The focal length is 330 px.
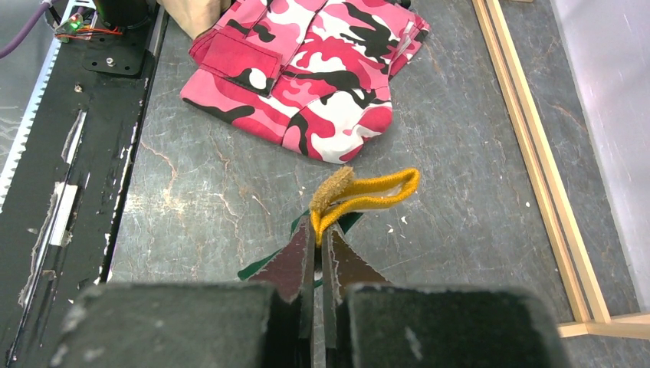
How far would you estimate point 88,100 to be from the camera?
16.52 inches

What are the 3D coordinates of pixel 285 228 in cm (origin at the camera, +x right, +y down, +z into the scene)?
(-4.7, 5.4, 41.5)

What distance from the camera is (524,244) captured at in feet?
1.541

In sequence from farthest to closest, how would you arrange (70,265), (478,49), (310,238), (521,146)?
1. (478,49)
2. (521,146)
3. (70,265)
4. (310,238)

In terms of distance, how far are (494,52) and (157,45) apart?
0.544 metres

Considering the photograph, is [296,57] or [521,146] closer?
[296,57]

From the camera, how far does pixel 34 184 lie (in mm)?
376

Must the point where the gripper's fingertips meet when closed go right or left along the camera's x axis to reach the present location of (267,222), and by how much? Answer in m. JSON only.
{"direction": "left", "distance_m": 0.069}

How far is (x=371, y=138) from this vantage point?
1.440 feet

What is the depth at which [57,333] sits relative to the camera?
1.100ft

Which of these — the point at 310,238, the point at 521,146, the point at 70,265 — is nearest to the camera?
the point at 310,238

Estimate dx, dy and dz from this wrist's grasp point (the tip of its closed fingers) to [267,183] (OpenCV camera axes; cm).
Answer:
(-7.0, -1.9, 28.1)

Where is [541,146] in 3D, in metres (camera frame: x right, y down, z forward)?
(0.320, -0.057, 0.482)

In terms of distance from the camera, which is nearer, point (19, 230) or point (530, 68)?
point (19, 230)

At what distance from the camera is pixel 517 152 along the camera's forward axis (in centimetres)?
52.2

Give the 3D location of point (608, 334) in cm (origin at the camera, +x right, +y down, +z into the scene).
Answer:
(34.1, 17.8, 39.3)

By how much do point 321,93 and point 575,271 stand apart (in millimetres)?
417

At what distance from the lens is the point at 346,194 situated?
0.455ft

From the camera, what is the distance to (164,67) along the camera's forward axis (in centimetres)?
46.0

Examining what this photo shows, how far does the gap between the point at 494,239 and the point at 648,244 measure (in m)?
0.246

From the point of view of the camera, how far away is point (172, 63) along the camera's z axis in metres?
0.464

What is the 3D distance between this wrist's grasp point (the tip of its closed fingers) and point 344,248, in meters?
0.046

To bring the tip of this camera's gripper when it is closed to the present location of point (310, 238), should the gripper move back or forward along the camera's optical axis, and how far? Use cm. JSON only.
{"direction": "back", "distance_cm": 3.5}

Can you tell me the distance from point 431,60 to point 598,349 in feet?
1.571

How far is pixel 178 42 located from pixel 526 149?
1.795ft

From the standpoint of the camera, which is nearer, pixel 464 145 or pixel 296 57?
pixel 296 57

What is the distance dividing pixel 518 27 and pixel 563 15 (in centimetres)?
12.3
